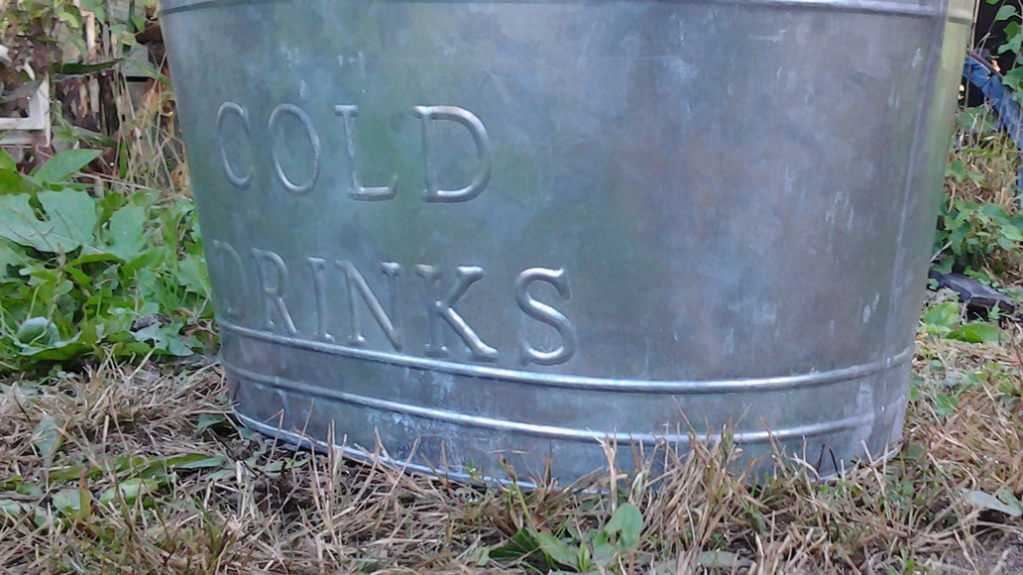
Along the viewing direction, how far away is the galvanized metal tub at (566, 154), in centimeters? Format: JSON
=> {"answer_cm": 80.0}
